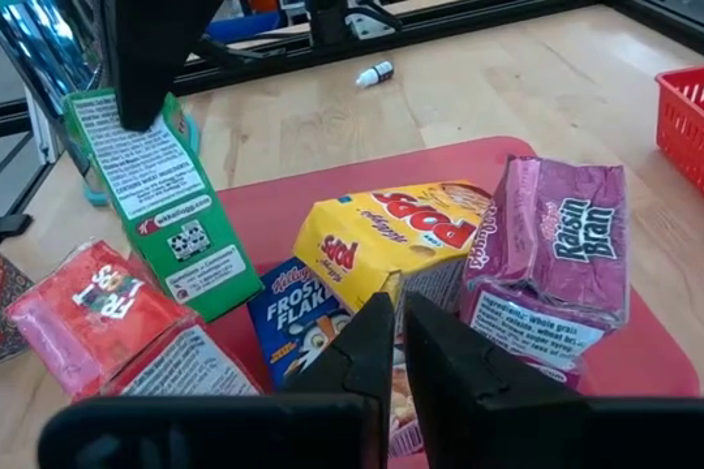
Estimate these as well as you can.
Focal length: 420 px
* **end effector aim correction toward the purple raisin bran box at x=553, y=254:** 0.052 meters right / 0.005 meters up
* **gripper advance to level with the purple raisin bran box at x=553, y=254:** 0.025 meters
